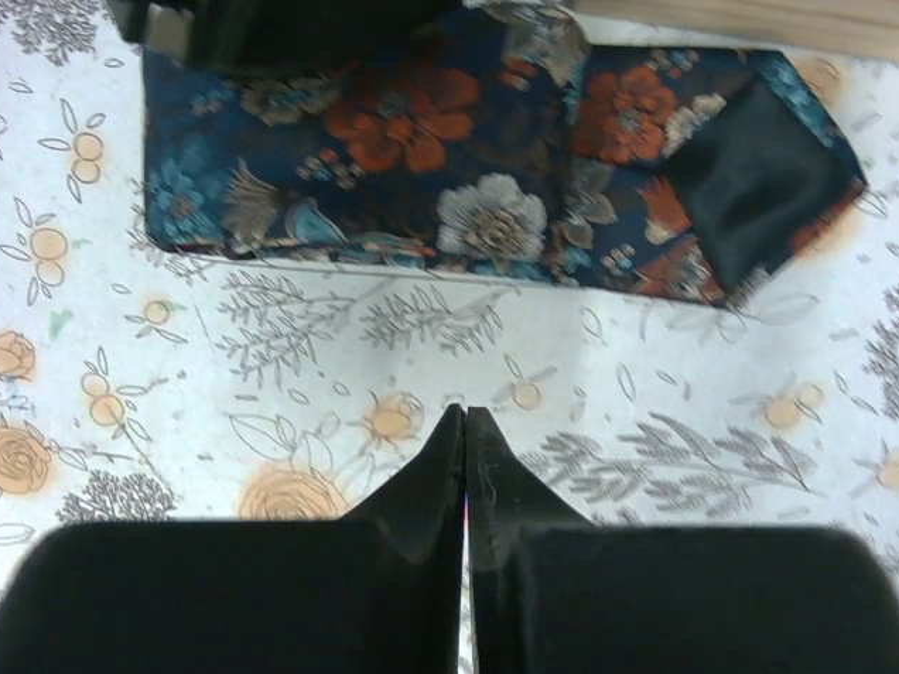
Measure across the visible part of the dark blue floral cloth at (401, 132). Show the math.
Actual span ≈ 20.4 cm
Endpoints: (147, 107), (863, 179)
Span in pixels = √((863 − 147)² + (179 − 107)²) = 720 px
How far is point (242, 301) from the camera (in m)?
0.210
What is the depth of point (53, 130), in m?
0.201
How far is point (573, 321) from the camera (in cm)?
20.8
